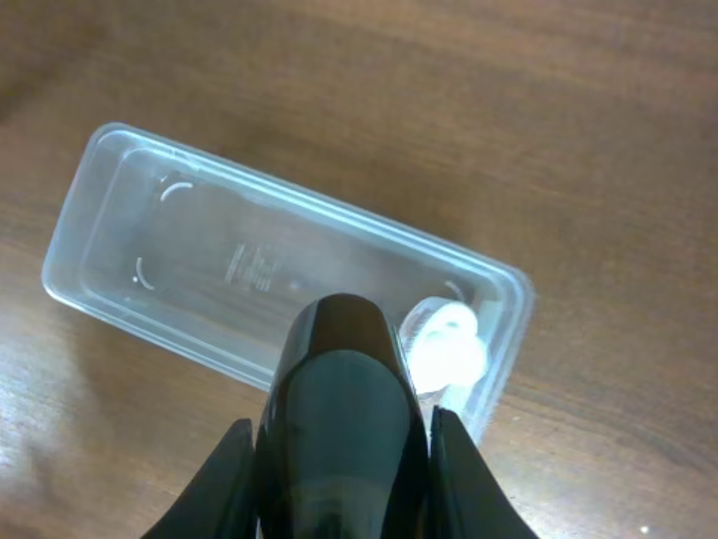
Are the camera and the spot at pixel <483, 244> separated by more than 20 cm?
yes
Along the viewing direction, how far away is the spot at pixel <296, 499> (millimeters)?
73 mm
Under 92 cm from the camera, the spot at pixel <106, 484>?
yes
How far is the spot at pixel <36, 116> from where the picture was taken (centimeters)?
43.1 cm
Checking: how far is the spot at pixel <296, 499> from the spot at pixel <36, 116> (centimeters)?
49.8 cm
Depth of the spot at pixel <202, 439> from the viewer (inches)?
16.4 in
